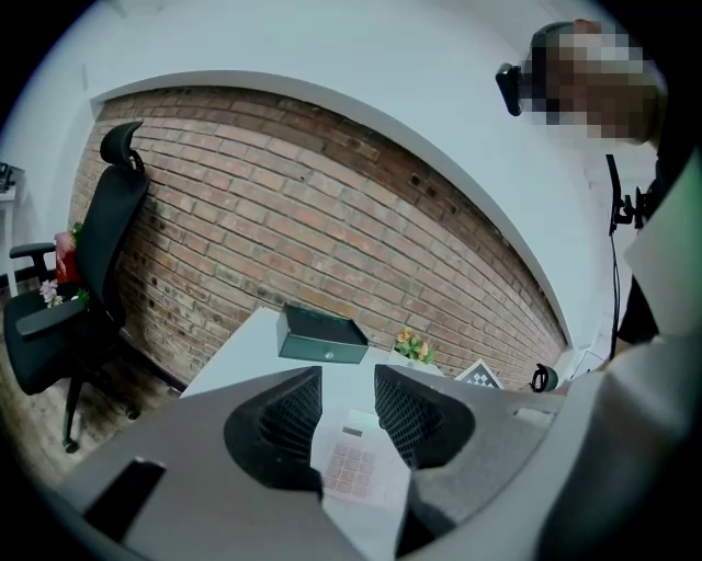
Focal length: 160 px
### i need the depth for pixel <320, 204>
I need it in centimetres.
50.6 cm.

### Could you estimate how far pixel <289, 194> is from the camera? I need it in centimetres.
48.5 cm.

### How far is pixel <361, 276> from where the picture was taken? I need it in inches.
22.8 in.

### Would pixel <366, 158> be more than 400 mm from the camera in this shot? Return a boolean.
True

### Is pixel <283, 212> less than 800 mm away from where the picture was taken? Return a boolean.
True

